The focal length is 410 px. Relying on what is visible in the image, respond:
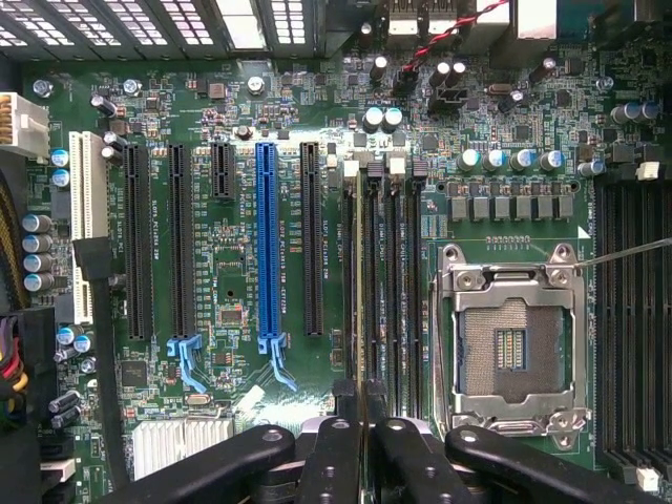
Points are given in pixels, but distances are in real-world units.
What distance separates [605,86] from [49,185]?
0.275 meters

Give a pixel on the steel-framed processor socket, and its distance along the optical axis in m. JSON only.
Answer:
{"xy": [510, 341], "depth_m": 0.200}

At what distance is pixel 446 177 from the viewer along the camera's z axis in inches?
7.91

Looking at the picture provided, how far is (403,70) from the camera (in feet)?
0.603

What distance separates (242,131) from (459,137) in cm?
10.5

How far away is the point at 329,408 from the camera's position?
20.1 centimetres

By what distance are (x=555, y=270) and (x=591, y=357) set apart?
0.049 metres

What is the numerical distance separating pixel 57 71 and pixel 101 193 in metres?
0.064

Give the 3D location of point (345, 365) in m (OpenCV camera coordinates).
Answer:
(0.005, 0.053, 0.201)

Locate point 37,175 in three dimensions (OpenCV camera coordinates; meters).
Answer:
(-0.142, -0.039, 0.195)

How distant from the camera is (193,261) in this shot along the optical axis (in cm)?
19.8

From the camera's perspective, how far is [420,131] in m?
0.201

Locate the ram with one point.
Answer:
(358, 273)

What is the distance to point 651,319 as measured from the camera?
0.203 m

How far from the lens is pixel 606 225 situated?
0.665ft

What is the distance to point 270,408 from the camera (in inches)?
7.88
